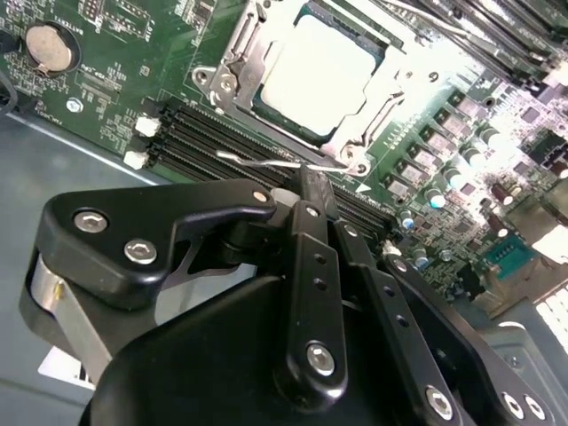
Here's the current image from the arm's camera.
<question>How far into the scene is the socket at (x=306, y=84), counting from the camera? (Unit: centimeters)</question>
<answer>approx. 16.0 centimeters</answer>
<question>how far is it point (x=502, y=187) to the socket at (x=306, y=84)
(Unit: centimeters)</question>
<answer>approx. 12.1 centimeters</answer>
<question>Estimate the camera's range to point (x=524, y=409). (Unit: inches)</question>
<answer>approx. 3.0 inches</answer>
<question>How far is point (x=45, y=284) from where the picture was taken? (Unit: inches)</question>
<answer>approx. 2.9 inches</answer>
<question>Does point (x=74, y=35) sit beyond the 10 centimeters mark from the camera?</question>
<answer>yes</answer>
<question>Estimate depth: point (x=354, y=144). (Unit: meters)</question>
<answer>approx. 0.179 meters</answer>
